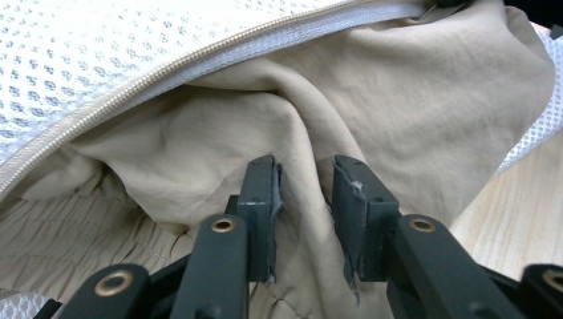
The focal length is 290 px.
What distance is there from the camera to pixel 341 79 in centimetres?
12.3

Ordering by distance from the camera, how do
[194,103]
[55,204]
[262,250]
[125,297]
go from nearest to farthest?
[125,297] → [262,250] → [194,103] → [55,204]

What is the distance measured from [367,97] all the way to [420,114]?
1.00 inches

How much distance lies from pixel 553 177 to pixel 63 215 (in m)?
0.303

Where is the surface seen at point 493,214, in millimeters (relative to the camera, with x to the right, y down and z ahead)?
(133, 35, 177)

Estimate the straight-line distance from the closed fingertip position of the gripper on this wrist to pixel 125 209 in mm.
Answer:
105

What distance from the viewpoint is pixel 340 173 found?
0.292 ft

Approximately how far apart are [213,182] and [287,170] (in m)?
0.027

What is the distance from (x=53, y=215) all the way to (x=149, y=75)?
0.114 m

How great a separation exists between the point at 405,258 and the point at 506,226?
16.3cm

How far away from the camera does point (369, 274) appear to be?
0.073 meters

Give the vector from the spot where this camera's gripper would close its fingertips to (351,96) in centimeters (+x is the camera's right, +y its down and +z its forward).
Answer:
(2.1, -3.5, 1.6)

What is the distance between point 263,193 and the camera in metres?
0.074

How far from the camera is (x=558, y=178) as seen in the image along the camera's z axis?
0.638ft

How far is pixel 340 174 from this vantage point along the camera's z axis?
89 millimetres

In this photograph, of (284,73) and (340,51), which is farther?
(340,51)

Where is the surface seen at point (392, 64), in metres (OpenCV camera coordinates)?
(0.049, -0.042, 0.126)

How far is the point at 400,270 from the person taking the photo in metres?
0.064

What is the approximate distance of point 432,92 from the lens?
12.9 cm

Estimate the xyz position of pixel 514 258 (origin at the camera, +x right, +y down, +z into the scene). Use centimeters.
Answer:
(13.6, 5.8, 16.6)

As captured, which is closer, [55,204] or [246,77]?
[246,77]

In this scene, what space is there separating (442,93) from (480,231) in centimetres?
9.6

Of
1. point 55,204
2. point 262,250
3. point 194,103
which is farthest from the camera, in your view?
point 55,204

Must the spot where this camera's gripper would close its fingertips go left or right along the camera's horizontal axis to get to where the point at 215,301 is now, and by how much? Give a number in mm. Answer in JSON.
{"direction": "left", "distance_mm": 21}

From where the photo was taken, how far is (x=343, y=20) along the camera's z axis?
0.113 m

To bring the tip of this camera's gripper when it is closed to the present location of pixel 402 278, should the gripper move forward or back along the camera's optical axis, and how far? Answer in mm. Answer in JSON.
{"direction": "back", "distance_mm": 50}

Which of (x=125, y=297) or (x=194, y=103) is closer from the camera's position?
(x=125, y=297)
